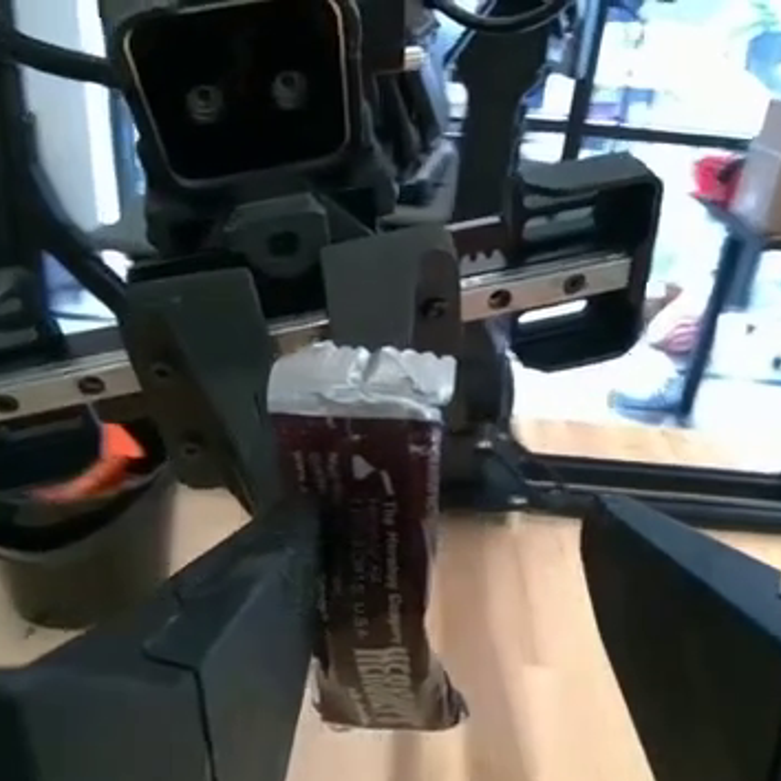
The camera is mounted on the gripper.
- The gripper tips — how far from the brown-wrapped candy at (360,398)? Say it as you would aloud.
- Three centimetres.
